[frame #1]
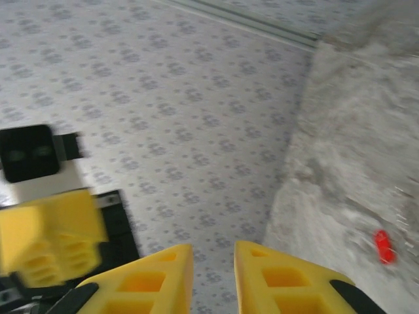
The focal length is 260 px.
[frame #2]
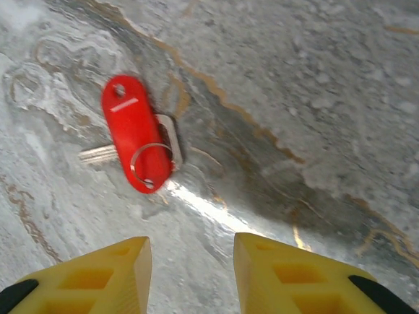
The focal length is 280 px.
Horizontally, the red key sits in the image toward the left.
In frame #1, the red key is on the right.
